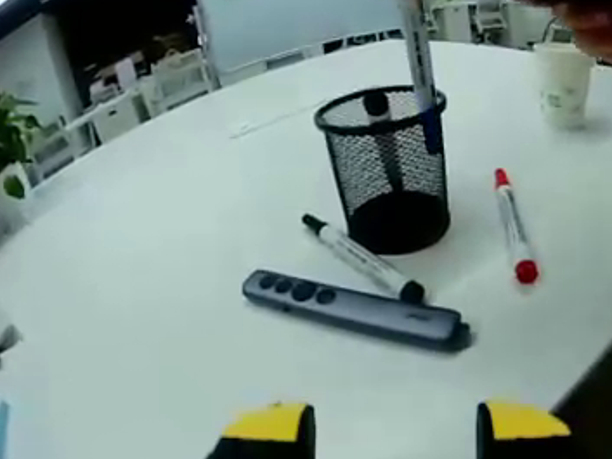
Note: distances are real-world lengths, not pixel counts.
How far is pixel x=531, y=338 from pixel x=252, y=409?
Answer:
15.9 centimeters
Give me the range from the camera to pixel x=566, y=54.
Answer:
28.5 centimeters
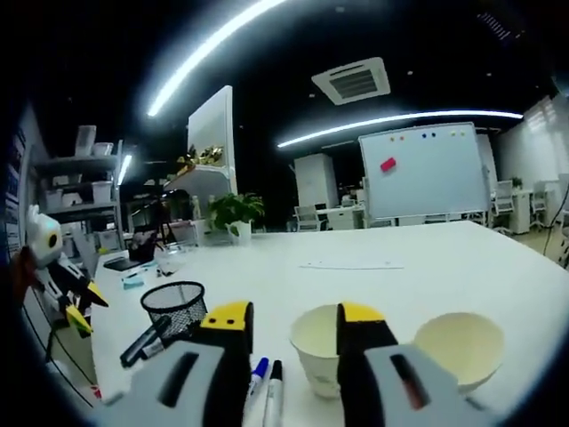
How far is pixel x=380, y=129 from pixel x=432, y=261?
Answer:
476.7 centimeters
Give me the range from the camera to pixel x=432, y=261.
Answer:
37.6 centimeters
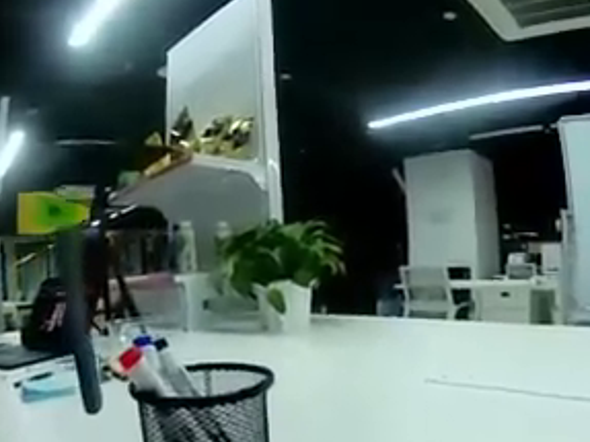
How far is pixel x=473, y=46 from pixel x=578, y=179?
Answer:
252.6 centimeters
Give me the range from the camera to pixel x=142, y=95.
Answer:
405.3 centimeters
